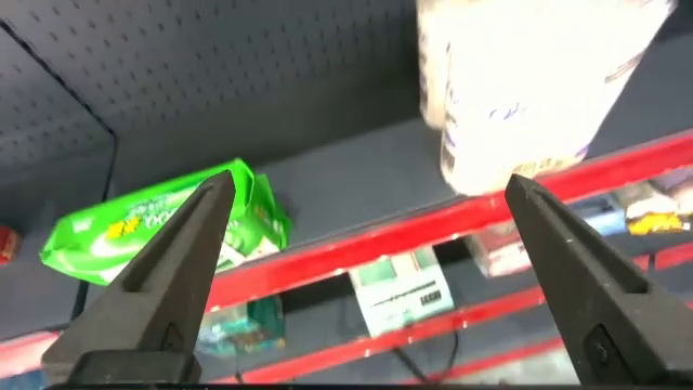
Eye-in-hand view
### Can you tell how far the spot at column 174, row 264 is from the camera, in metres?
Approximately 0.089 metres

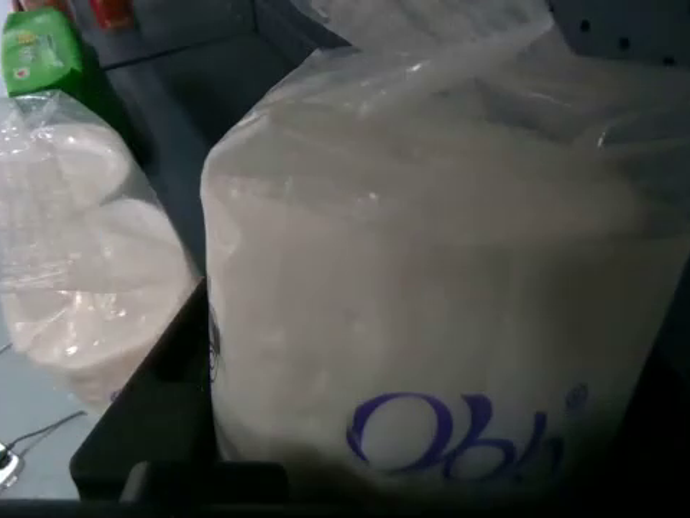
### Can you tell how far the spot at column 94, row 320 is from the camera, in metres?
Approximately 0.168 metres

